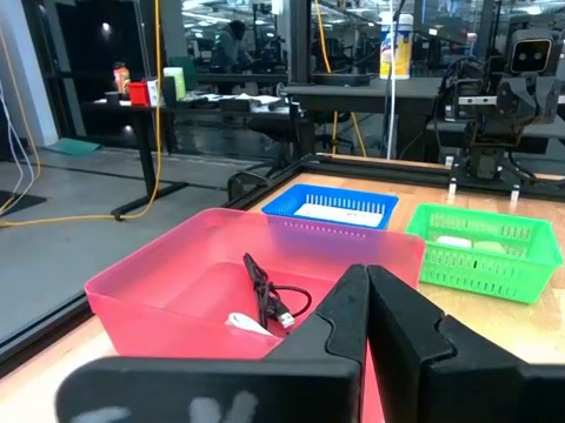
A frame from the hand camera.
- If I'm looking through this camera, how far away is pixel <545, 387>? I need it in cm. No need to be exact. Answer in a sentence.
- The estimated depth of pixel <545, 387> from the camera is 3 centimetres.
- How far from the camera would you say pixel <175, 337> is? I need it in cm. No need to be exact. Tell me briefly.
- Pixel <175, 337> is at a depth of 28 centimetres.
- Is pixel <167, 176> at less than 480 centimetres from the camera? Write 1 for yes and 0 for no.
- 1
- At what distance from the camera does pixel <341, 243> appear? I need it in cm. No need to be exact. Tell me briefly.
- Measured from the camera, pixel <341, 243> is 41 centimetres away.
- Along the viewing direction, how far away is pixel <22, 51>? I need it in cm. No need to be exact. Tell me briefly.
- In camera coordinates, pixel <22, 51> has a depth of 427 centimetres.
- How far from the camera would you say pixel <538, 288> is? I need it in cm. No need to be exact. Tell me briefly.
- The distance from the camera to pixel <538, 288> is 35 centimetres.
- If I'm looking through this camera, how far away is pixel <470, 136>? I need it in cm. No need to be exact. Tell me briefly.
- Judging by eye, pixel <470, 136> is 65 centimetres from the camera.
